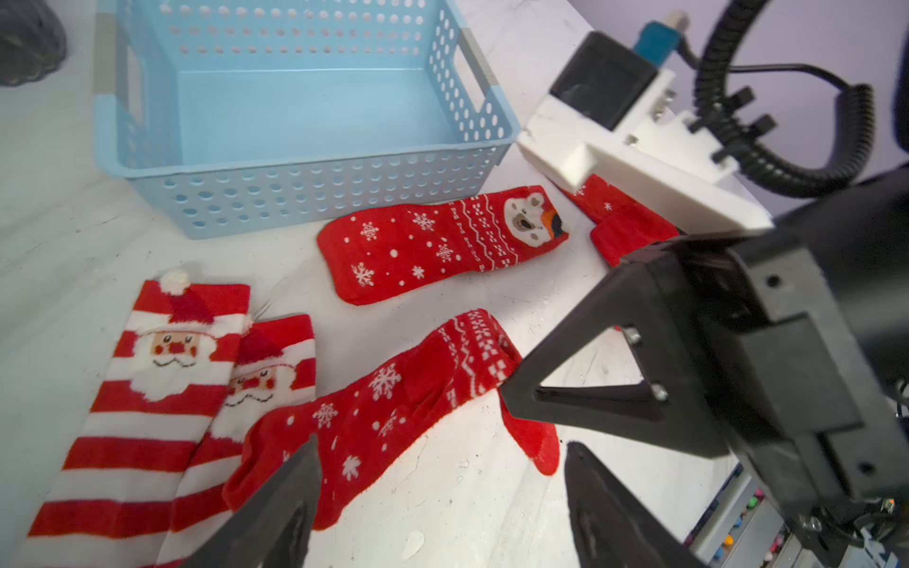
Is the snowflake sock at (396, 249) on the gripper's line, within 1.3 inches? no
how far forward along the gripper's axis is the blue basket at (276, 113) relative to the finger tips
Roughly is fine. 12 inches or so.
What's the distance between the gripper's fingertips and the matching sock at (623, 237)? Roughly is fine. Roughly 14 inches.
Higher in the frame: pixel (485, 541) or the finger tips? The finger tips are higher in the frame.
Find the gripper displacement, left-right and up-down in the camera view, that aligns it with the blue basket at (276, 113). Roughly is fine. Just 7 inches left and 3 inches up.
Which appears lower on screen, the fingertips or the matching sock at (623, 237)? In the image, the fingertips appear lower than the matching sock at (623, 237).
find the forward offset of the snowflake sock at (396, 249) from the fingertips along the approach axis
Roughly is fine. Approximately 8 inches.
